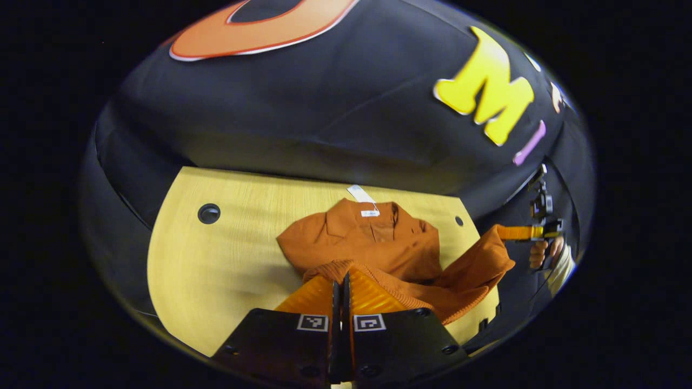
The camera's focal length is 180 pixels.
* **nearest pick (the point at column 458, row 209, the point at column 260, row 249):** the point at column 260, row 249
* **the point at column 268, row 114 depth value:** 19.6 centimeters
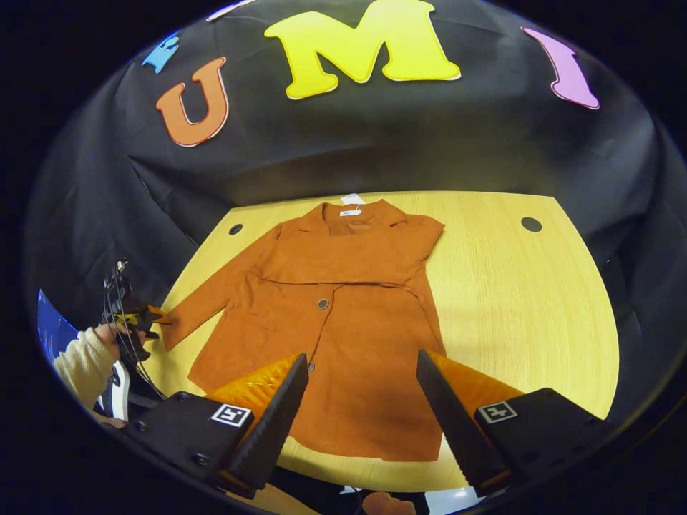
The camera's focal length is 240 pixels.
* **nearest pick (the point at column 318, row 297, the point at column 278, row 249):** the point at column 318, row 297
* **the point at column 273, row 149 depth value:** 52.3 centimeters
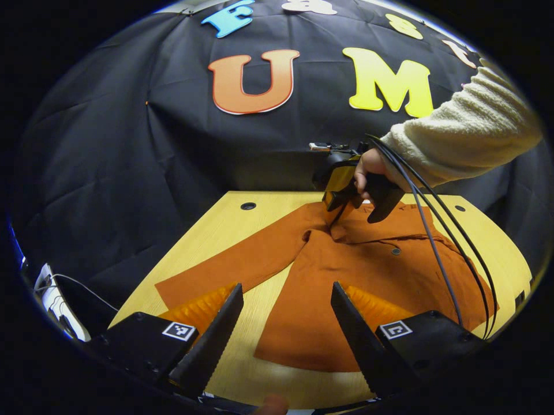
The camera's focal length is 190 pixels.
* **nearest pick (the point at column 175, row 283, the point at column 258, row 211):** the point at column 175, row 283
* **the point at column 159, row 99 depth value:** 44.1 centimeters
